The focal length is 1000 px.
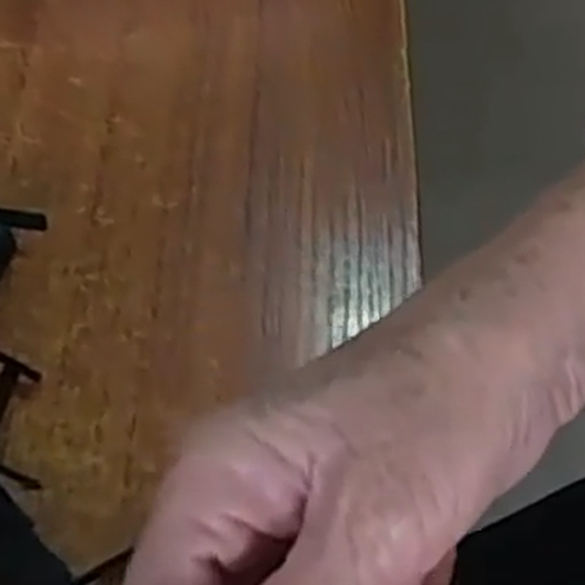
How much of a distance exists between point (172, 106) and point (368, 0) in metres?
0.10

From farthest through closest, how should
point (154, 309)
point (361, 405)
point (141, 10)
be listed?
1. point (141, 10)
2. point (154, 309)
3. point (361, 405)

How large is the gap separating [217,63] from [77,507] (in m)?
0.20

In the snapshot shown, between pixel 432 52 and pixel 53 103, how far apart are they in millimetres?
1399

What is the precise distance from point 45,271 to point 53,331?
0.092ft

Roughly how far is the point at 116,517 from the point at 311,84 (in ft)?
0.67

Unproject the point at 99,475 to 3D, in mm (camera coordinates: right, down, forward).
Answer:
(-59, 57, 323)

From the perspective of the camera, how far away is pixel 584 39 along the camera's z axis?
5.795 feet

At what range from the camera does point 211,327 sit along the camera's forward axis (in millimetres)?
354

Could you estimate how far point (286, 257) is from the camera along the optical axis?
374 millimetres

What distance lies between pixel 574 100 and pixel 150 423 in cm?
165.3

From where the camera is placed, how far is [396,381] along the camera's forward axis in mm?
209

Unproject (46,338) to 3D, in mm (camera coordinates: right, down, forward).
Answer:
(-82, 16, 356)

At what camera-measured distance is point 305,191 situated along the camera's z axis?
394 millimetres

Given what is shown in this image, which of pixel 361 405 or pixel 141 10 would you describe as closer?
pixel 361 405

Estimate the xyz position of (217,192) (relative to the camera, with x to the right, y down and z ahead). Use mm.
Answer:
(-27, -38, 389)

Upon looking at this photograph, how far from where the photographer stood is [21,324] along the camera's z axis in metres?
0.36

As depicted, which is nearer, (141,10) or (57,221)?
(57,221)

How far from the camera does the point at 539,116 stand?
72.12 inches

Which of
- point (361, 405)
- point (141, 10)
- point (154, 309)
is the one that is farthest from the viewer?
point (141, 10)

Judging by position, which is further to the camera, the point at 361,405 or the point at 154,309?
the point at 154,309

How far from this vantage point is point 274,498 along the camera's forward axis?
0.21m

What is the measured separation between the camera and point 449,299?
22.0 centimetres
